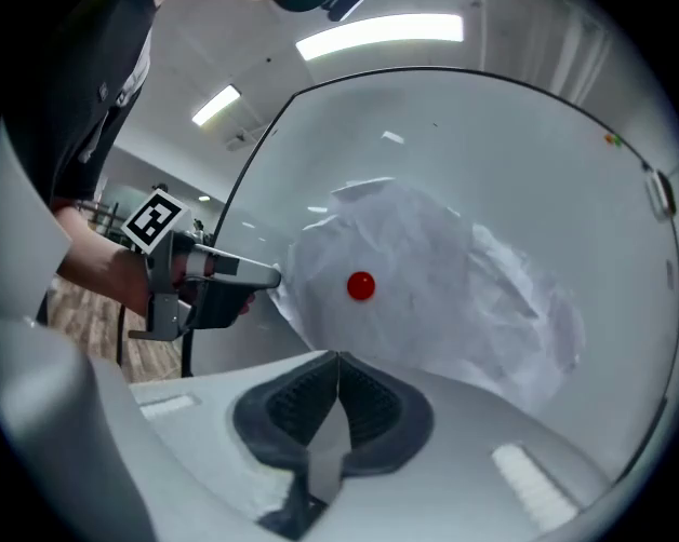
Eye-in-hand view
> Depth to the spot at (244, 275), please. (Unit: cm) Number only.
17
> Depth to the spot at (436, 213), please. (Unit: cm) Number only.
14
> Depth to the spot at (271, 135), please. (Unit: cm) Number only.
34
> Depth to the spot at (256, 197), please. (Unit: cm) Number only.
30
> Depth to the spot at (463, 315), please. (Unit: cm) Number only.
12
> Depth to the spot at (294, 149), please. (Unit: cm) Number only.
28
